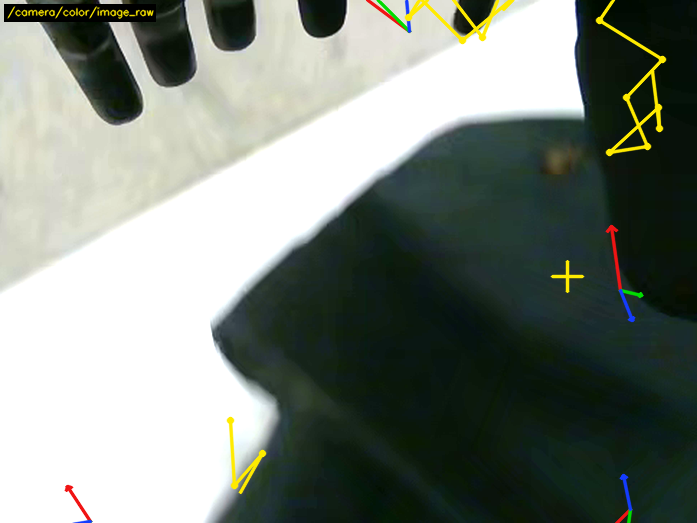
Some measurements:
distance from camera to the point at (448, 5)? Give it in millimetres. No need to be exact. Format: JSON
{"value_mm": 775}
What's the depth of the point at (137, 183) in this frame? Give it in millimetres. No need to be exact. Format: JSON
{"value_mm": 650}
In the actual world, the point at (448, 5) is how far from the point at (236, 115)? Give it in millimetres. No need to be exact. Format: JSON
{"value_mm": 340}
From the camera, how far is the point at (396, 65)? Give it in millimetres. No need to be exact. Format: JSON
{"value_mm": 763}
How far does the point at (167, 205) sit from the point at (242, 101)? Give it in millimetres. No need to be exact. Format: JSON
{"value_mm": 154}
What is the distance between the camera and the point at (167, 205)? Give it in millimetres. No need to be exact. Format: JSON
{"value_mm": 659}
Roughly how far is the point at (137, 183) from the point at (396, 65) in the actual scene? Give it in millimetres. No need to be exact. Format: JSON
{"value_mm": 374}
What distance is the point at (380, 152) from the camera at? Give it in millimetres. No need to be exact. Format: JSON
{"value_mm": 603}
